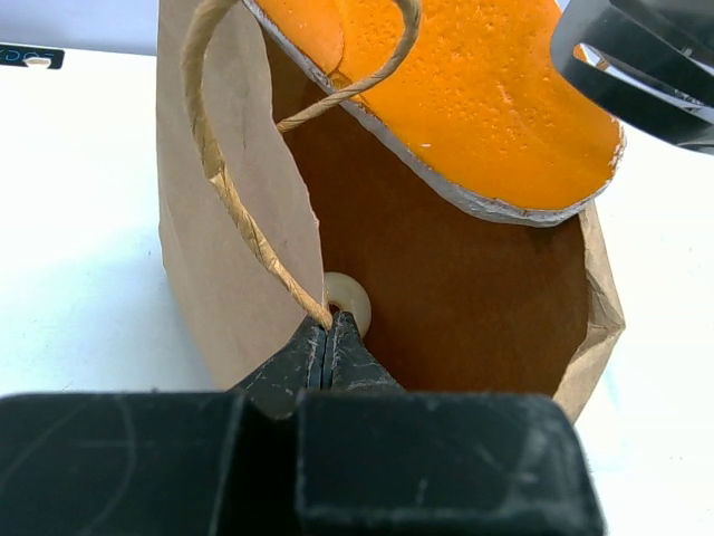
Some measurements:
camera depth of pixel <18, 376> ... 362 mm
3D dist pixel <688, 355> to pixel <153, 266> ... 618 mm
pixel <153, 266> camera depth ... 429 mm
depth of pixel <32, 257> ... 409 mm
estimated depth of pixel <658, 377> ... 498 mm
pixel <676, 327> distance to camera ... 538 mm
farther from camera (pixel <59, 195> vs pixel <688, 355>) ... Pixel <688, 355>
